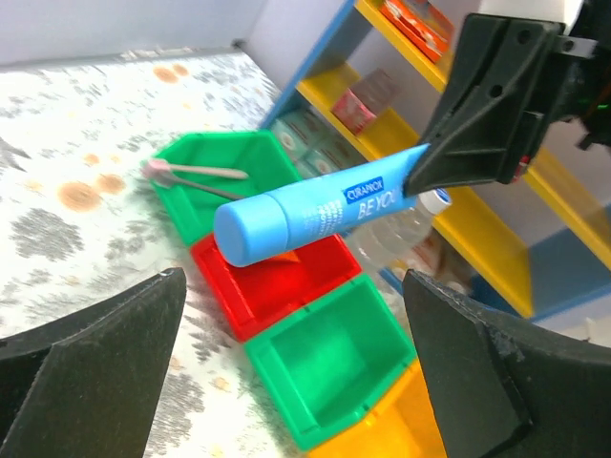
[request] Camera distance of point (x=452, y=301) in cm? Round it.
[reply] 11 centimeters.
[request] What's the depth to point (x=192, y=77) in cm? Round it.
[reply] 64 centimeters.
[request] Estimate how far from the lens point (x=430, y=352) is. In cm, please. Round it.
[reply] 12 centimeters.
[request] please estimate depth for point (x=71, y=373)
In cm, please. Round it.
[reply] 8 centimeters.
[request] Depth reading at point (x=437, y=157) in cm? Round it.
[reply] 23 centimeters.
[request] What depth would a depth sensor at the camera report for point (x=487, y=366) in cm? Round it.
[reply] 8 centimeters.
[request] depth from camera for point (x=444, y=67)
In cm, please. Round it.
[reply] 49 centimeters.
[request] What's the spatial distance between point (x=487, y=366) and point (x=192, y=77) in cm? Round it.
[reply] 66 centimeters.
